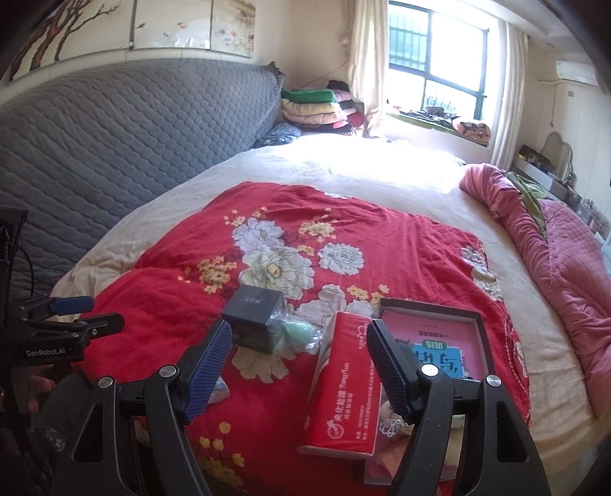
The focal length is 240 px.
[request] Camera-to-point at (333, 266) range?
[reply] About 504 millimetres.
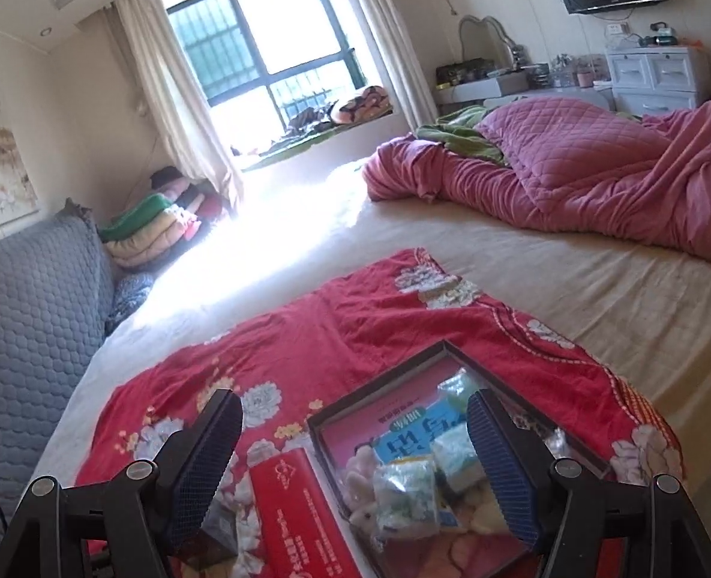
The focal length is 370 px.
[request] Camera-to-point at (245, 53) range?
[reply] About 3060 millimetres.
